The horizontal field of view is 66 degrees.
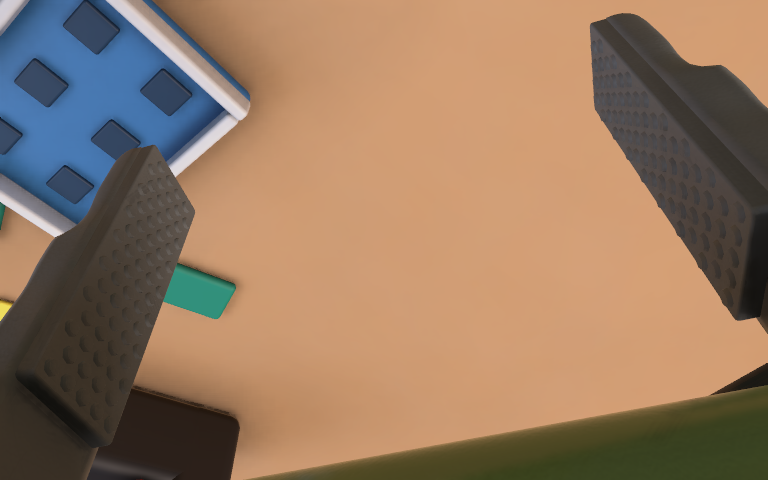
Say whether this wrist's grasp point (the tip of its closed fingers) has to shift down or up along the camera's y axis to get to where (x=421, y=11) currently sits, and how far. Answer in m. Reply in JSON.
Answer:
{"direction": "up", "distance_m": 0.066}

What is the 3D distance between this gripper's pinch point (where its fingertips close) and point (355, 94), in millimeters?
126

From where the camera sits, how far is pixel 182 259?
1.054ft

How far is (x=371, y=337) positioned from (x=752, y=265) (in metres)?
0.295

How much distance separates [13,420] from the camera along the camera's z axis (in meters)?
0.089

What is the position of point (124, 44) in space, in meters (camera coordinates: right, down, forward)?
(-0.105, -0.079, 0.239)

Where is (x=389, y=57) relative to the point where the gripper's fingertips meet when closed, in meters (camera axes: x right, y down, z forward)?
(0.005, -0.051, 0.110)

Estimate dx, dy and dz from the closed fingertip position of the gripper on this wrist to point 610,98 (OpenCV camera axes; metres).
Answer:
(0.050, -0.002, -0.019)

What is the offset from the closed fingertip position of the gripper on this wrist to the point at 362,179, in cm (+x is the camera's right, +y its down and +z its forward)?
(-0.8, -0.2, 14.8)

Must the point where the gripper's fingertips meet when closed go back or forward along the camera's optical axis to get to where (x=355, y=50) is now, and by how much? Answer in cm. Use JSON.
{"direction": "forward", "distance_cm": 10.8}

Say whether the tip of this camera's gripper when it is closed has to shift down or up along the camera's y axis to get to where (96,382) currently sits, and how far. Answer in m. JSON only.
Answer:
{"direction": "down", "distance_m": 0.052}

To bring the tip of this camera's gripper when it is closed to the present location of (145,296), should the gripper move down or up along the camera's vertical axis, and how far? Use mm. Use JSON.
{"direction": "down", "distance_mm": 39}

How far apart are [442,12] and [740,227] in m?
0.188

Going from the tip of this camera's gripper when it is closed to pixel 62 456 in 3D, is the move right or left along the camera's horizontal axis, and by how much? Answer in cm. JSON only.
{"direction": "left", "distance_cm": 5.0}

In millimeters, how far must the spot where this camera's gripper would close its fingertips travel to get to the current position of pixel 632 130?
59

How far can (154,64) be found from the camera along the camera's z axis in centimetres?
24.4

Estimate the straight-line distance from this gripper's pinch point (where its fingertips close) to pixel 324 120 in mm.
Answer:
133

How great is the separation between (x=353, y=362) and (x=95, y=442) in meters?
0.281

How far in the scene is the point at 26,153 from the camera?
0.882ft

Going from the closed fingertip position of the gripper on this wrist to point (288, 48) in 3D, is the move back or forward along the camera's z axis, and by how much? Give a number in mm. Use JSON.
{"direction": "forward", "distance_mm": 106}
